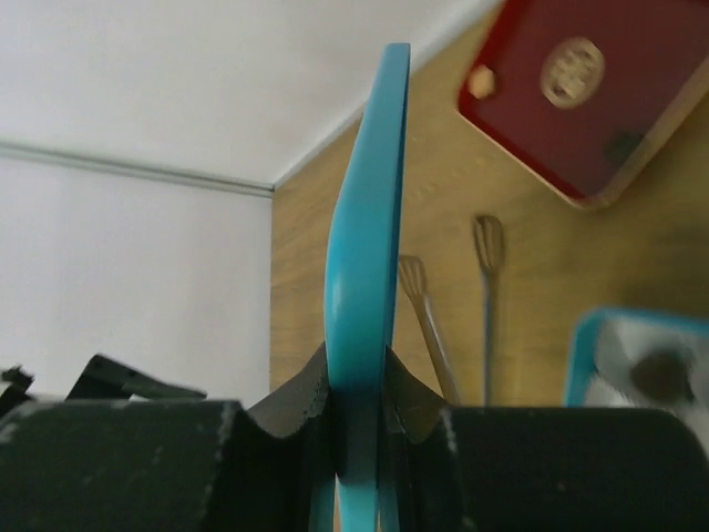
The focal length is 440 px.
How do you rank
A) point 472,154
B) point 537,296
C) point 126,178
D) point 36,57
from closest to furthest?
point 537,296 < point 472,154 < point 36,57 < point 126,178

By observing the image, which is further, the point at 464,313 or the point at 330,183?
the point at 330,183

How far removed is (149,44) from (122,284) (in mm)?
482

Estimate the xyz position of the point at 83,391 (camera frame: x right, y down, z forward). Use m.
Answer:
(-0.270, 0.120, 0.419)

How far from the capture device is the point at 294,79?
2.369 ft

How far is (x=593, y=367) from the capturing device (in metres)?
0.337

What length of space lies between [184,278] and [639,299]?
871 mm

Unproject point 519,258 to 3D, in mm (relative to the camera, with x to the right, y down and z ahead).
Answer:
(155, -9, 421)

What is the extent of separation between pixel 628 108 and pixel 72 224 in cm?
93.4

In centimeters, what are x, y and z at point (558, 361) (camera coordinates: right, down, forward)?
(17.7, 8.3, 38.1)

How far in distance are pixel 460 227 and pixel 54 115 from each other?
0.772 meters

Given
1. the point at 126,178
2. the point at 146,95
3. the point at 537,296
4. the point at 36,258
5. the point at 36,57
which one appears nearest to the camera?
the point at 537,296

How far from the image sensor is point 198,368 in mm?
969

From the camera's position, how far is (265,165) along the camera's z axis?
1.014 meters

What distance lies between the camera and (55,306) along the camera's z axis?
32.72 inches

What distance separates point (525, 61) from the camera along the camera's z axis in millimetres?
420

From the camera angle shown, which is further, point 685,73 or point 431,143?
point 431,143

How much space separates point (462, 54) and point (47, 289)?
0.842 meters

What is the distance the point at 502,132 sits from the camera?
0.441m

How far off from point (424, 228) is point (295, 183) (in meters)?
0.443

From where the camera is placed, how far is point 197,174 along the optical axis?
3.215 feet

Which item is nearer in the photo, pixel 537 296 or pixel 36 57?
pixel 537 296

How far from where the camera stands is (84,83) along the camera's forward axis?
0.702m
